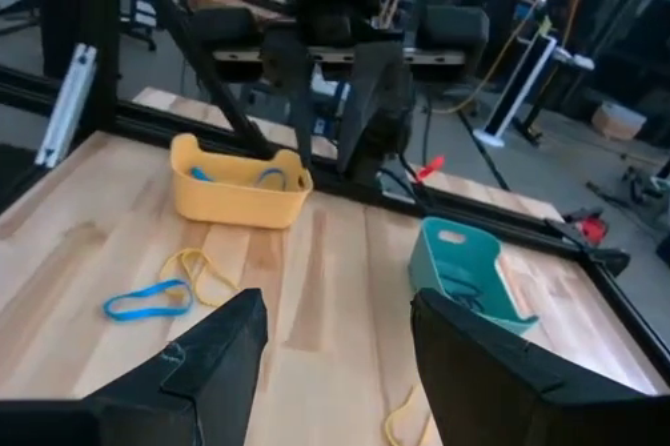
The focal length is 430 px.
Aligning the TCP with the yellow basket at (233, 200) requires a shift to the left.
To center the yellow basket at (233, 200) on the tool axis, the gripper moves 8.5 cm to the left and 6.9 cm down.
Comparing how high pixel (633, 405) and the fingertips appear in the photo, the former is lower.
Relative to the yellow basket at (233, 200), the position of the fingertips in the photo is lower.
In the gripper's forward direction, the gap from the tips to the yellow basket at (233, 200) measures 35.2 cm.
